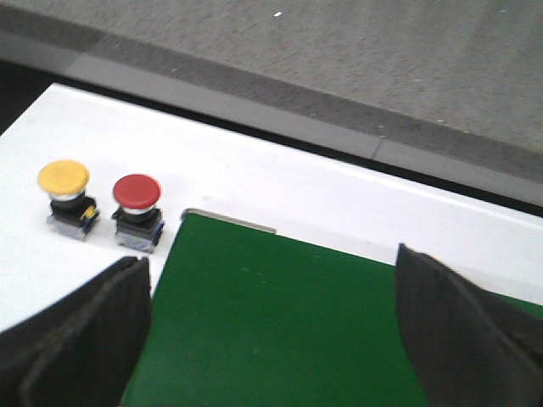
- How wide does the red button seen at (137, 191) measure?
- 3.6 cm
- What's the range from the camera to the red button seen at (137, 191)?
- 34.4 cm
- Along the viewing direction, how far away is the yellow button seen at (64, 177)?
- 33.9 cm
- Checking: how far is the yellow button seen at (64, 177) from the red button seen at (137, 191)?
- 5.7 cm
